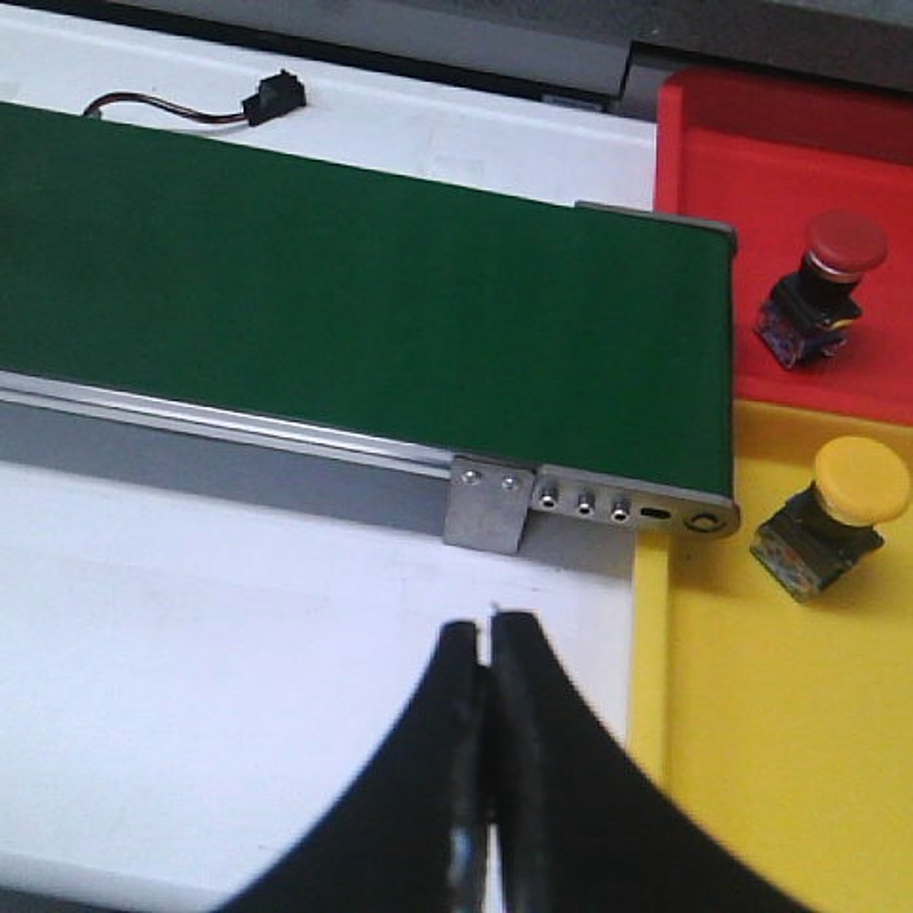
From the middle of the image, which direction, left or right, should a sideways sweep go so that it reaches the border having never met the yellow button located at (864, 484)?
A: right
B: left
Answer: B
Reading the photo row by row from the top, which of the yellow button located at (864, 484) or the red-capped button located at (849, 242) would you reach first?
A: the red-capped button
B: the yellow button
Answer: A
